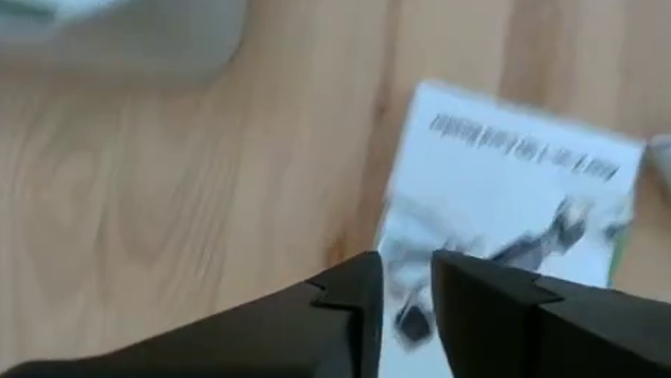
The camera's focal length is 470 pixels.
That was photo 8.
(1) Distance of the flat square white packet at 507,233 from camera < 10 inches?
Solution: Yes
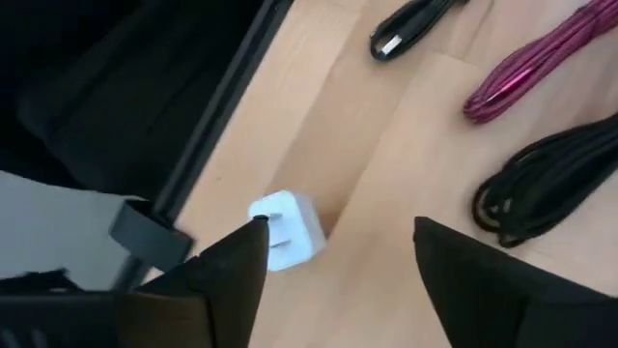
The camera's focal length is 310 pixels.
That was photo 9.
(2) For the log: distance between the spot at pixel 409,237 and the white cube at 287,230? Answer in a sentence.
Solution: The Euclidean distance from the spot at pixel 409,237 to the white cube at 287,230 measures 2.7 inches.
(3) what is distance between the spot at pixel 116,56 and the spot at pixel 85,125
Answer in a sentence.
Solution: The spot at pixel 116,56 and the spot at pixel 85,125 are 2.1 inches apart.
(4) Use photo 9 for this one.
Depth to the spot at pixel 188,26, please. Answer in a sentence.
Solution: The spot at pixel 188,26 appears at a camera distance of 8.2 inches.
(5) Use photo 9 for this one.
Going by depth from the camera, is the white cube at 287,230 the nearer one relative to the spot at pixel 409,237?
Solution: Yes
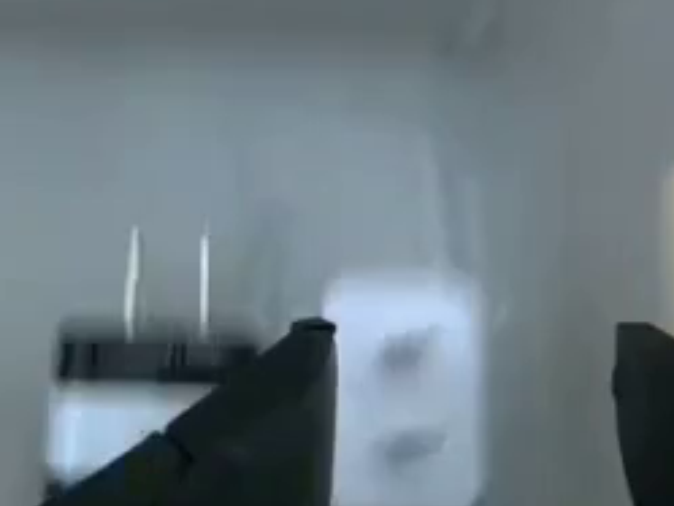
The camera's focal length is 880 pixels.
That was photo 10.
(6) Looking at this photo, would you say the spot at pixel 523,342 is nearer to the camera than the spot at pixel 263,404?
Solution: No
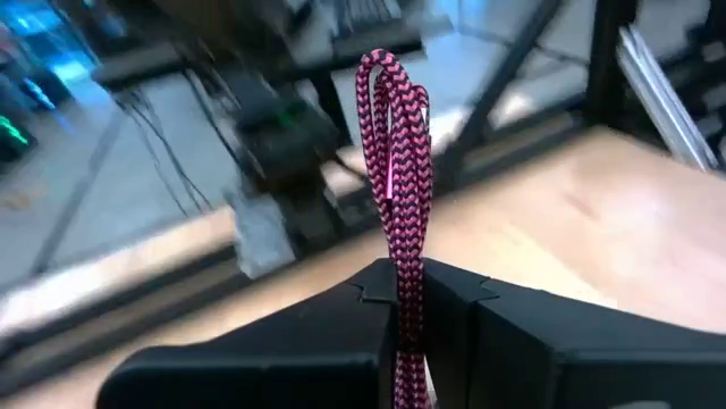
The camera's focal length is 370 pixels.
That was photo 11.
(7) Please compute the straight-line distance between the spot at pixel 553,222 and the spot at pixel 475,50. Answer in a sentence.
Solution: Measured point to point, the spot at pixel 553,222 and the spot at pixel 475,50 are 113.0 inches apart.
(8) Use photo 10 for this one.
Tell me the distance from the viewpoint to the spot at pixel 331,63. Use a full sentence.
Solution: The distance from the camera to the spot at pixel 331,63 comes out to 7.4 inches.
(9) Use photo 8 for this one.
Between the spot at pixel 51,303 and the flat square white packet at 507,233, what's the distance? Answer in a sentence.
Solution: As the crow flies, the spot at pixel 51,303 to the flat square white packet at 507,233 is 6.6 inches.
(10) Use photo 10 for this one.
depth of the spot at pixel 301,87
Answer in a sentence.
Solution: Seen from the camera, the spot at pixel 301,87 lies at a depth of 7.4 inches.
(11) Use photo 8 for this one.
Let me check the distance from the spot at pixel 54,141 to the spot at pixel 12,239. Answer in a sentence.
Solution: The segment joining the spot at pixel 54,141 and the spot at pixel 12,239 has a length of 1.5 inches.
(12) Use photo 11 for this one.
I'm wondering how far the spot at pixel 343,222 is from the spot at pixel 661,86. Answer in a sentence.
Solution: The estimated distance from the spot at pixel 343,222 to the spot at pixel 661,86 is 13.8 inches.
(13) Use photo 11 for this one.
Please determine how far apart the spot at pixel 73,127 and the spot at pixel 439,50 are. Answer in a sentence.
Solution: In the real scene, the spot at pixel 73,127 and the spot at pixel 439,50 are separated by 139.8 inches, point to point.
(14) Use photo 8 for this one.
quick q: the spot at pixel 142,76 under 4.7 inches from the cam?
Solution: No
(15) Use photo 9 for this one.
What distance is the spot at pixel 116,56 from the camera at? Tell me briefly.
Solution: The depth of the spot at pixel 116,56 is 8.8 inches.
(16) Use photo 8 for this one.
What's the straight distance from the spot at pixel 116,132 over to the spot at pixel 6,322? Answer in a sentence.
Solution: The distance from the spot at pixel 116,132 to the spot at pixel 6,322 is 3.1 inches.
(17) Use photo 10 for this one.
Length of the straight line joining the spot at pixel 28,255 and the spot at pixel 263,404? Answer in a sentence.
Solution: A string stretched from the spot at pixel 28,255 to the spot at pixel 263,404 would measure 4.4 inches.
